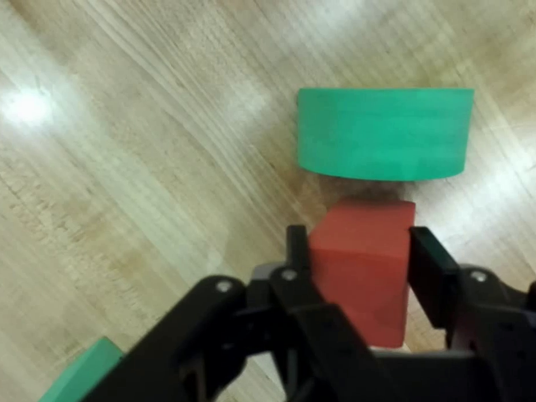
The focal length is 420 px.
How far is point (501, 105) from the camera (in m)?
0.204
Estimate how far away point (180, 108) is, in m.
0.214
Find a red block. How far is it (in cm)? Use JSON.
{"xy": [360, 236], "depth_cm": 16.5}
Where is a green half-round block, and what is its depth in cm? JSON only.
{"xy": [378, 134], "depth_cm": 17.4}
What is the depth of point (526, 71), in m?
0.199
